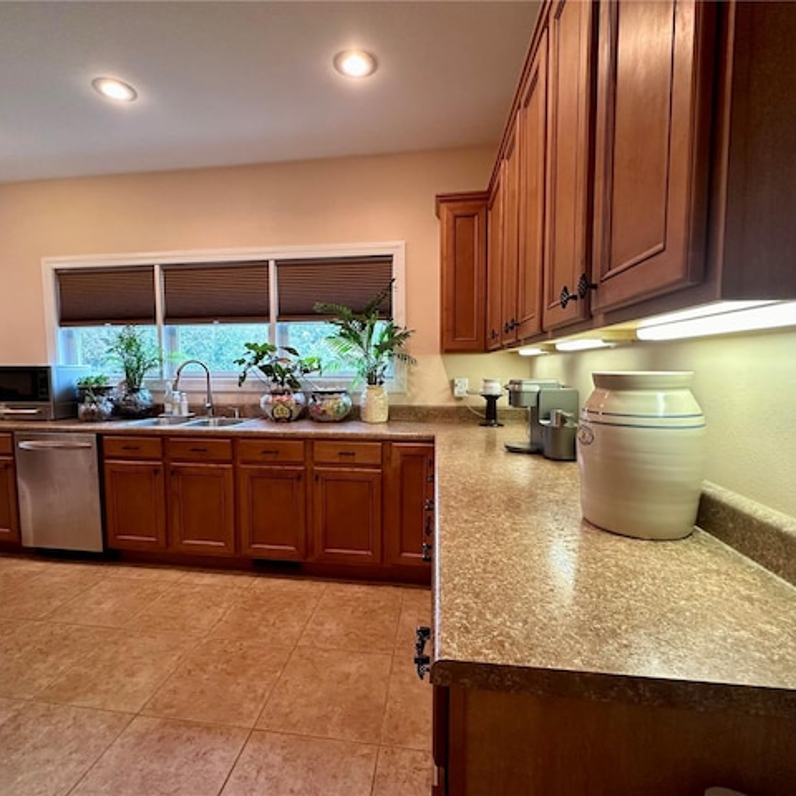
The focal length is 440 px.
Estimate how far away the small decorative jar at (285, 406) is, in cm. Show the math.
Edge pixels: (259, 407), (305, 405)
Actual size: about 30.7 cm
Apparent size = sqrt((305 - 259)^2 + (407 - 405)^2) = 46 px
Distance from the camera = focal length * actual size / apparent size = 440 * 30.7 / 46 = 293.7 cm
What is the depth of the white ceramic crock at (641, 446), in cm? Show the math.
Edge pixels: (641, 371), (641, 539)
Actual size: about 34.3 cm
Apparent size = 539 - 371 = 168 px
Distance from the camera = focal length * actual size / apparent size = 440 * 34.3 / 168 = 89.8 cm
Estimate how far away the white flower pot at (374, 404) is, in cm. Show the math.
Edge pixels: (374, 384), (374, 424)
Actual size: about 25.2 cm
Apparent size = 424 - 384 = 40 px
Distance from the camera = focal length * actual size / apparent size = 440 * 25.2 / 40 = 277.2 cm
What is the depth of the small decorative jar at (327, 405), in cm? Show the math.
Edge pixels: (307, 405), (352, 405)
Actual size: about 29.1 cm
Apparent size = 352 - 307 = 45 px
Distance from the camera = focal length * actual size / apparent size = 440 * 29.1 / 45 = 284.5 cm
